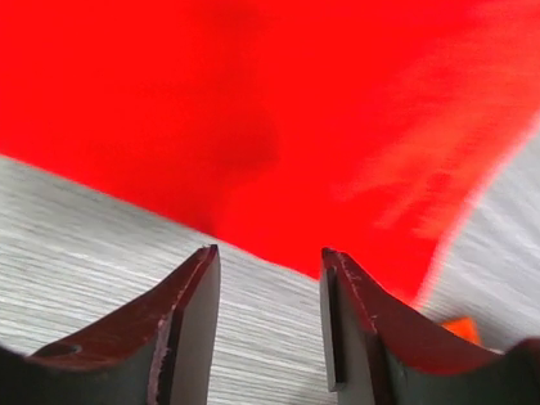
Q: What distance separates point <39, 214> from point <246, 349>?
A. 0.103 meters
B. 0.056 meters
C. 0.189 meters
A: A
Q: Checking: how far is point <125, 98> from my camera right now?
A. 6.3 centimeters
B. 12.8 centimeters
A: B
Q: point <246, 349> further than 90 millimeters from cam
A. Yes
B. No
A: A
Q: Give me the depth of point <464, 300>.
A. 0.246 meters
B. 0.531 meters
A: A
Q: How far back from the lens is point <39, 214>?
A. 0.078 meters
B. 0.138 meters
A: B
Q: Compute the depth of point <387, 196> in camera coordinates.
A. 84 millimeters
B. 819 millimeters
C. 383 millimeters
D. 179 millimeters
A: D
